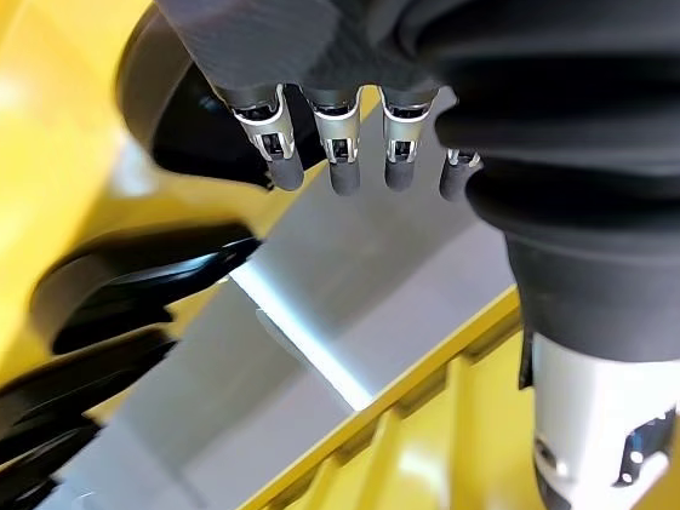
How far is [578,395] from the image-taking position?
60 millimetres

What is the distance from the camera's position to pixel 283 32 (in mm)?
74

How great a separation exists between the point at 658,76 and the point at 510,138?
0.017 metres

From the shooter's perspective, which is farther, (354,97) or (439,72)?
(354,97)

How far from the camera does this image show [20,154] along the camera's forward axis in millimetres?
232

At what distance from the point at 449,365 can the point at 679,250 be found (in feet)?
1.521

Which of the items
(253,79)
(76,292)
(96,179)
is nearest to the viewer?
(253,79)

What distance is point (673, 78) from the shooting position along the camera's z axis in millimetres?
41

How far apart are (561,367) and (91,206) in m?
0.339

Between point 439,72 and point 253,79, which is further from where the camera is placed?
point 253,79

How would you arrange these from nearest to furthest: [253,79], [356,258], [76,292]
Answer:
1. [253,79]
2. [76,292]
3. [356,258]

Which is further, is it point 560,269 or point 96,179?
point 96,179

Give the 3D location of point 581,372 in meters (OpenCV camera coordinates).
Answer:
(0.039, 0.019, 0.058)

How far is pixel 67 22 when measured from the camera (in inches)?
7.38

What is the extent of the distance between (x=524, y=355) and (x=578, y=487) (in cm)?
2.6

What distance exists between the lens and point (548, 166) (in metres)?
0.054

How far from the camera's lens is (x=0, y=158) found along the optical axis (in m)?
0.226

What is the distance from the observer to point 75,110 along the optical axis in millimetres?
230

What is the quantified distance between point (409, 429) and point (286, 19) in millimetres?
485

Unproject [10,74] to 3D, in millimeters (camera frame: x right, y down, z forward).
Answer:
(-156, -85, 193)

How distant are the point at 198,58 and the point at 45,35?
159 mm

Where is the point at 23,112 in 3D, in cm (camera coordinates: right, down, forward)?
(-16.5, -7.4, 21.2)

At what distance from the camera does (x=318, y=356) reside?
0.945 meters
